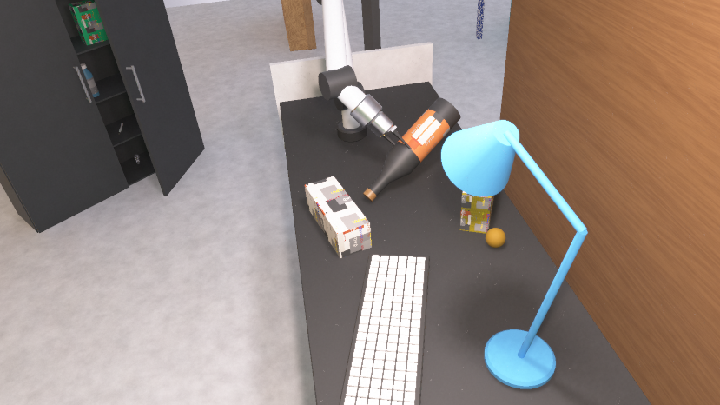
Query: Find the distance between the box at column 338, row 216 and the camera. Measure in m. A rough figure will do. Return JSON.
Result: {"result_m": 1.2}
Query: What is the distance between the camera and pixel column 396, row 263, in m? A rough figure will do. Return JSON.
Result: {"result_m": 1.1}
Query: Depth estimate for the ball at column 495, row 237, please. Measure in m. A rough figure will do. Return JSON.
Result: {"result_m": 1.1}
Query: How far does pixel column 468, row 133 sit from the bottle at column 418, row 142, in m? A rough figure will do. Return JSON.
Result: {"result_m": 0.5}
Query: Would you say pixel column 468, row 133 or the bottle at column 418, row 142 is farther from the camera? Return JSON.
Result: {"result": "bottle at column 418, row 142"}
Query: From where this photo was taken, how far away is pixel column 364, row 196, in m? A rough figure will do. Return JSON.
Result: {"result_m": 1.3}
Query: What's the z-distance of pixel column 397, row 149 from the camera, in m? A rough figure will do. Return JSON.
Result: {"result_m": 1.3}
